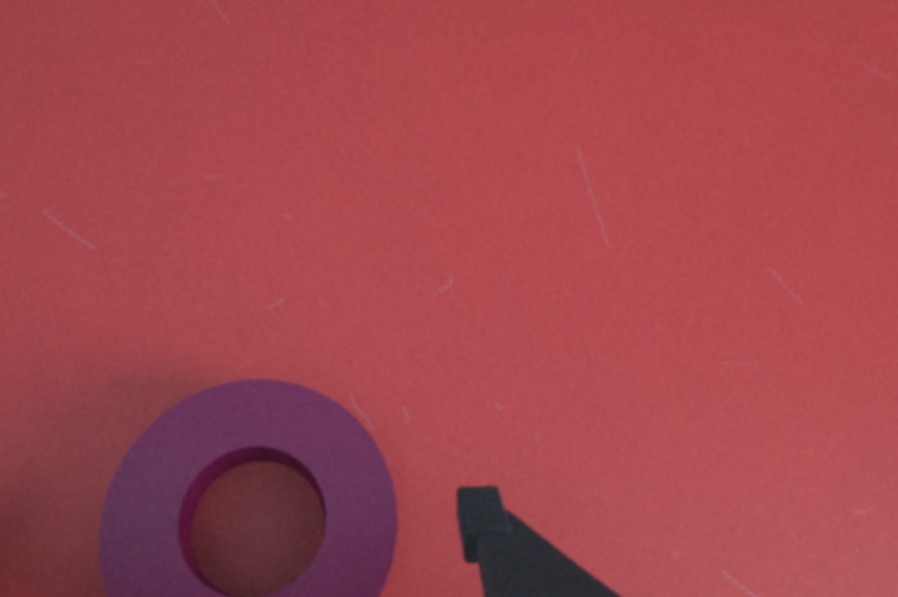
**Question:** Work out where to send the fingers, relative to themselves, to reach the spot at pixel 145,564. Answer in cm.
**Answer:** left by 2 cm, down by 2 cm, forward by 1 cm

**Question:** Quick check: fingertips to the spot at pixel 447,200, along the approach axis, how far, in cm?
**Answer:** approx. 10 cm

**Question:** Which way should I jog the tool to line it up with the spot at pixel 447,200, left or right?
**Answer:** right

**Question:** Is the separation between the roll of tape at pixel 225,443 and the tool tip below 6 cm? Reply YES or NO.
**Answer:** YES

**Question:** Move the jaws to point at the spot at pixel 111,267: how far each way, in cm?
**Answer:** left by 4 cm, up by 3 cm

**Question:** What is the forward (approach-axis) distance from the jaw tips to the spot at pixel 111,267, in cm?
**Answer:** approx. 7 cm

